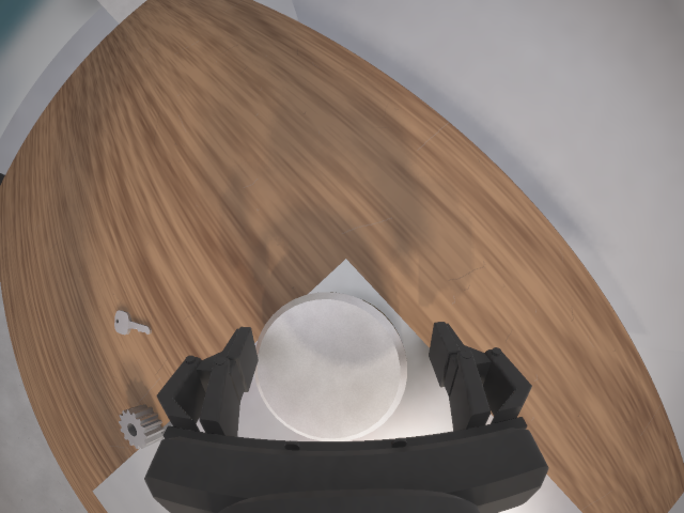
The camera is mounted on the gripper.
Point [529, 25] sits 21.9 cm from the camera.
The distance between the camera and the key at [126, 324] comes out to 20.6 cm.
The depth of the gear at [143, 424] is 17.3 cm.
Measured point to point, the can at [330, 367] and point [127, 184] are 25.6 cm apart.
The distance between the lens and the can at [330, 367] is 14.8 cm.
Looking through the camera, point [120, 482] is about 18.6 cm away.
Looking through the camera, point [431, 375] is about 17.2 cm away.
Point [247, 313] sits 19.6 cm from the camera.
